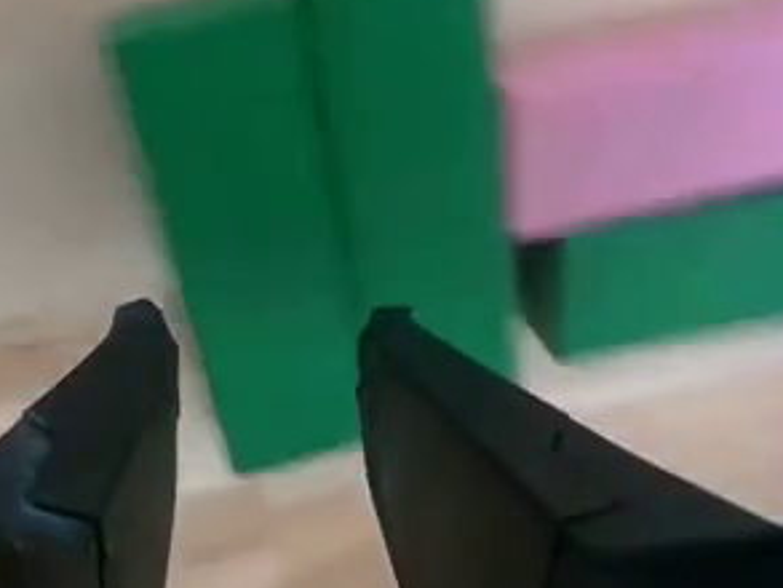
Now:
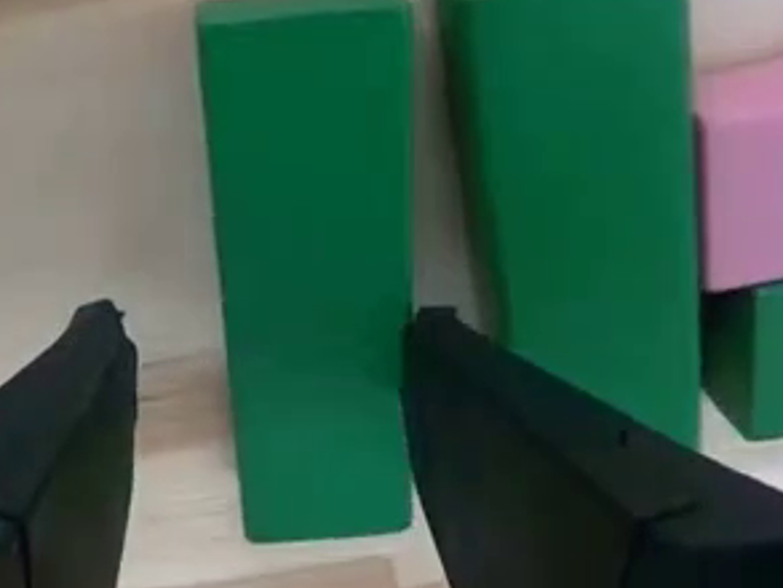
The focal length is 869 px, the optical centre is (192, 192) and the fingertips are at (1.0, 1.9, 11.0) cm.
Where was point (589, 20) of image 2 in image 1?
[417, 11]
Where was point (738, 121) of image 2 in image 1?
[536, 92]
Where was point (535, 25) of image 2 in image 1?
[374, 15]
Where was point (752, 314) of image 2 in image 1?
[562, 257]
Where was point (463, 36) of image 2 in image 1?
[315, 24]
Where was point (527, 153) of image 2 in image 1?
[368, 122]
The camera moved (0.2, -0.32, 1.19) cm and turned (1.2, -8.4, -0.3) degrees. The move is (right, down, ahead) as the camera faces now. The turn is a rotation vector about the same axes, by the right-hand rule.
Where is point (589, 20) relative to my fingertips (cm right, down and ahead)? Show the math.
Same point in image 1: (417, 11)
Lens distortion: small
With the camera's turn undone = (417, 11) rotated by (-1.2, 8.4, 0.3) degrees = (559, 23)
Parallax in x = 559 - 589 = -30 px
Pixels from centre = 559 - 192 = 367 px
Depth = (focal length * move right - pixels from centre * move ahead) / parallax = (869 * 0.2 - 367 * 1.19) / (-30) = (173.8 - 436.73) / (-30) = -262.93 / (-30) = 8.8 cm
Right of the camera = (x - centre x) * depth / focal length = (589 - 192) * 8.8 / 869 = 4.0 cm
Down from the camera = (y - centre y) * depth / focal length = (20 - 192) * 8.8 / 869 = -1.7 cm
From the fingertips = (right, down, depth) - fingertips = (4.0, -1.7, 8.8) - (1.0, 1.9, 11.0) = (3.0, -3.6, -2.2) cm
Between the fingers? no
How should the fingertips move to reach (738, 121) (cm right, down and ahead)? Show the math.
Same point in image 1: (536, 92)
Lens distortion: too large to triangulate
Estimated depth ~ 9.6 cm
Right of the camera = (x - centre x) * depth / focal length = (738 - 192) * 9.6 / 869 = 6.0 cm
Down from the camera = (y - centre y) * depth / focal length = (121 - 192) * 9.6 / 869 = -0.8 cm
From the fingertips = (right, down, depth) - fingertips = (6.0, -0.8, 9.6) - (1.0, 1.9, 11.0) = (5.0, -2.7, -1.4) cm
Between the fingers? no
